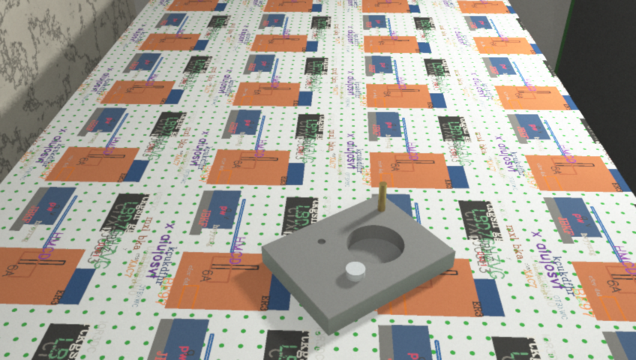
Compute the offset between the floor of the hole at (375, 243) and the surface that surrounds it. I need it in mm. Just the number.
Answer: 15
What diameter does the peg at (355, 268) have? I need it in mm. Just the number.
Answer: 15
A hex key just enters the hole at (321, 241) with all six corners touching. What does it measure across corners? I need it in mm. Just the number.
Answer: 7
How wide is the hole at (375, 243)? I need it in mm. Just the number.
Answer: 46
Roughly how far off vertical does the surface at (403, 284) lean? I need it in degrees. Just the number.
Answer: 1
